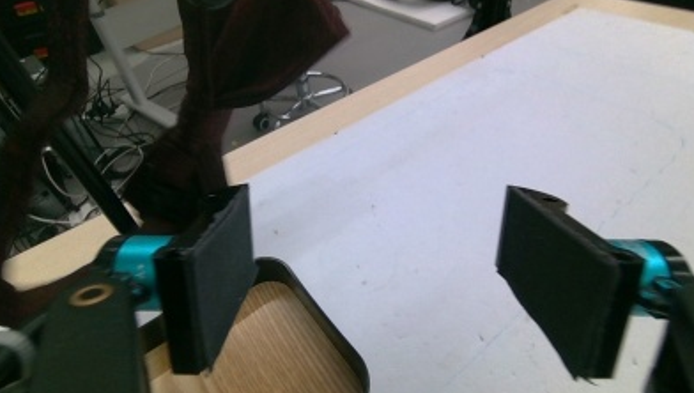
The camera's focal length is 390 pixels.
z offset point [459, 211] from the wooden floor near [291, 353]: 7.0 cm.
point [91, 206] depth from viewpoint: 121.4 cm.
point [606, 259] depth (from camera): 7.3 cm.
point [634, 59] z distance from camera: 39.3 cm.
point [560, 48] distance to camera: 42.3 cm.
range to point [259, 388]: 18.6 cm.
